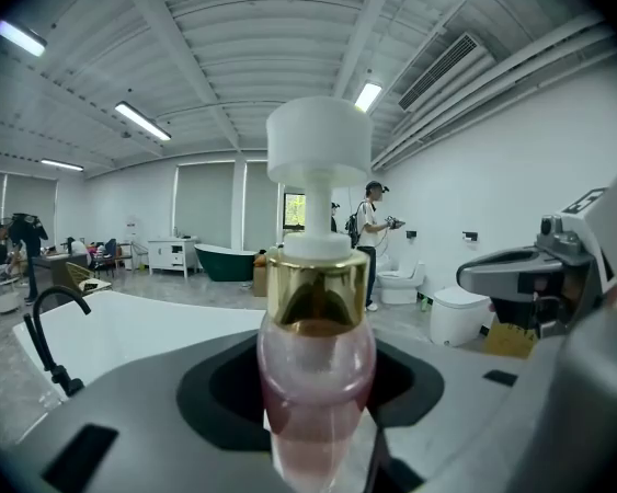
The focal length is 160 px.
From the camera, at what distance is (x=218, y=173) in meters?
3.218

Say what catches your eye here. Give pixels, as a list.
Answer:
- pink pump bottle (316,376)

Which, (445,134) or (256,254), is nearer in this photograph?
(445,134)

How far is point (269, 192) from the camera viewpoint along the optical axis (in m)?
3.472

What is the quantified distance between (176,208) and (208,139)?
1.681 meters

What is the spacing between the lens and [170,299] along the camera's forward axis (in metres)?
1.925

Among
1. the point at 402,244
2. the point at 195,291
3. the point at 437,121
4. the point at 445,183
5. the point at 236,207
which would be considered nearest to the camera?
the point at 437,121

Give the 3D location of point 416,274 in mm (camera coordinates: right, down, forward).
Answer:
(1536, 393, 2088)

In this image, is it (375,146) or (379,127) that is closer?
(379,127)

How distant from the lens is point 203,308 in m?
0.762

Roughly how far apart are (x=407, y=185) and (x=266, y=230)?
9.760 feet

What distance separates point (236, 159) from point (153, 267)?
9.661 feet

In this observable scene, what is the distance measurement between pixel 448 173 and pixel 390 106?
4.118ft

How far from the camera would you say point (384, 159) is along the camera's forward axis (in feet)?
9.430

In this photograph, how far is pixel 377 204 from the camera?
3.561 m

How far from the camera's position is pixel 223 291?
2.425 m

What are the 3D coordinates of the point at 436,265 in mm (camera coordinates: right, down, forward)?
(1850, 272, 2039)

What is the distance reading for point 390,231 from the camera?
3258mm
